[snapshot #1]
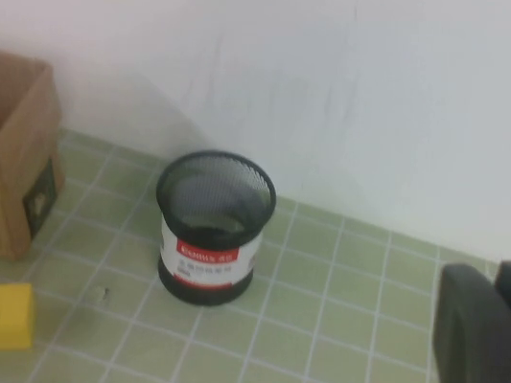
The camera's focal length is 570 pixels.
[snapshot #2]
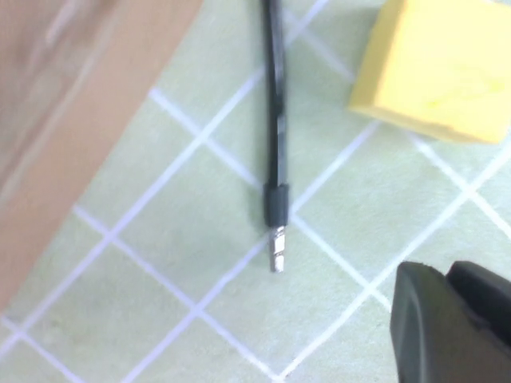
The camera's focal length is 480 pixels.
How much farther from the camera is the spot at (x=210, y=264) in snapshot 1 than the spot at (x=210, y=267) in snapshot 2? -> 318 mm.
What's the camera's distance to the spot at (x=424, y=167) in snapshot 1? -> 572 mm.
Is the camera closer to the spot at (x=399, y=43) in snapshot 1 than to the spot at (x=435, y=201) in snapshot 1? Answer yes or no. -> Yes.
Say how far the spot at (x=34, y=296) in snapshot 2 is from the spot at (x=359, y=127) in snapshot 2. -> 131 mm.
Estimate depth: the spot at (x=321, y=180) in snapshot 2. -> 173 mm.
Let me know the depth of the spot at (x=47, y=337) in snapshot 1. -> 482 mm.
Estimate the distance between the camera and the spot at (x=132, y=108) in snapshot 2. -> 167 mm.
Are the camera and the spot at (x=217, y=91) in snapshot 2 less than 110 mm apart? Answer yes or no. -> No.
